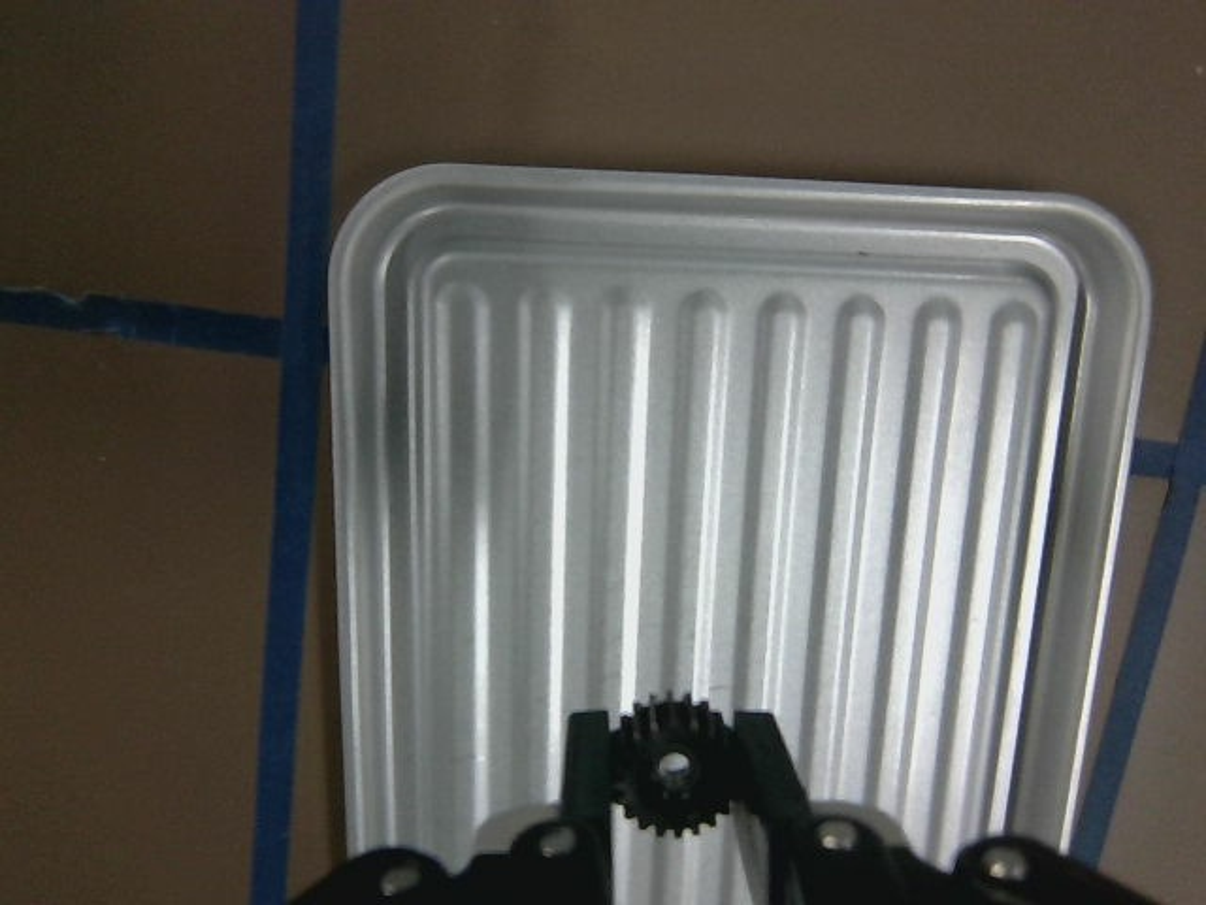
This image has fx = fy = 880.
Is the small black bearing gear more than 4 centimetres wide, edge to edge? (yes/no)
no
Which lies at the greater depth: the small black bearing gear or the ribbed silver tray? Answer in a sentence.
The ribbed silver tray is the more distant one.
